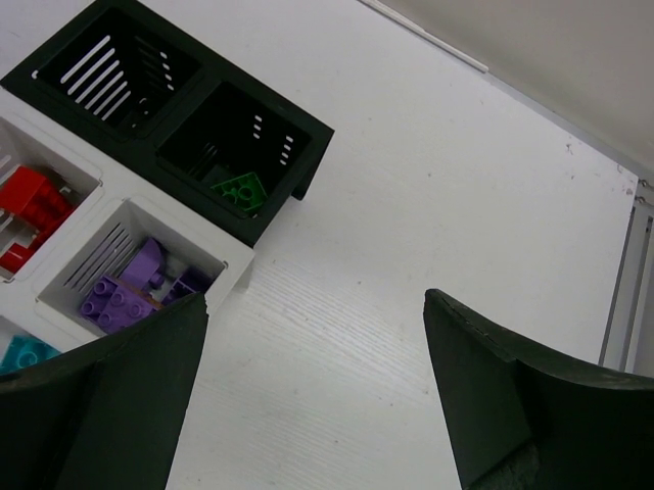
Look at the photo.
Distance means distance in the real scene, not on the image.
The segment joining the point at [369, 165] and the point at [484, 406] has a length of 375 mm.
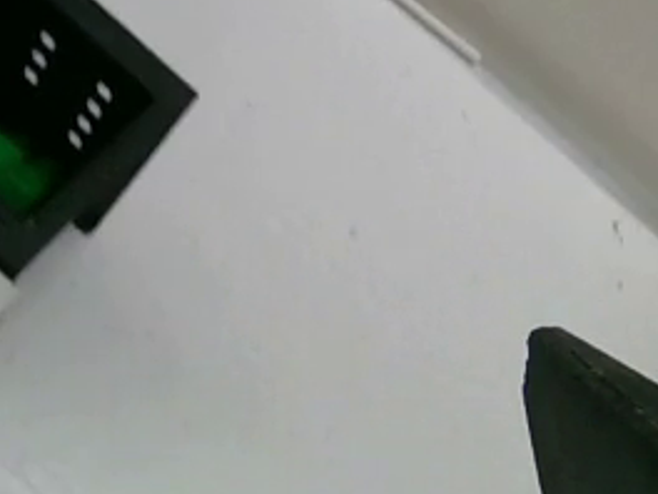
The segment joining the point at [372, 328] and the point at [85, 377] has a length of 163 mm.
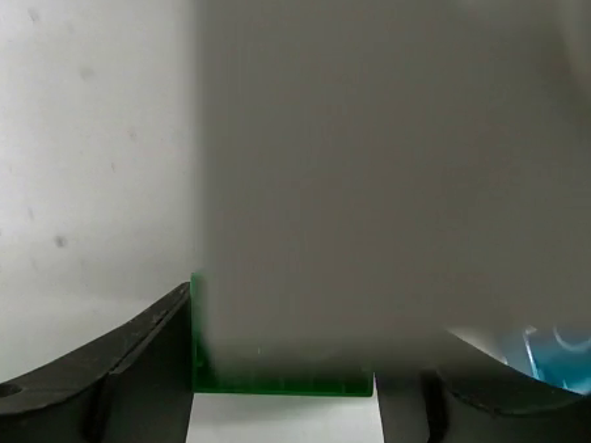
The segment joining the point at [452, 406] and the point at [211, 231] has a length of 99 mm.
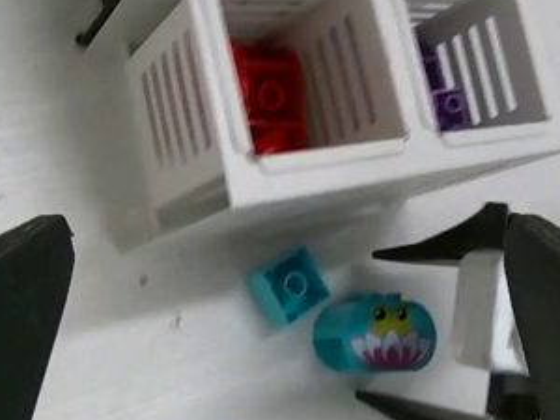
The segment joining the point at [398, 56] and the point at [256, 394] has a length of 193 mm.
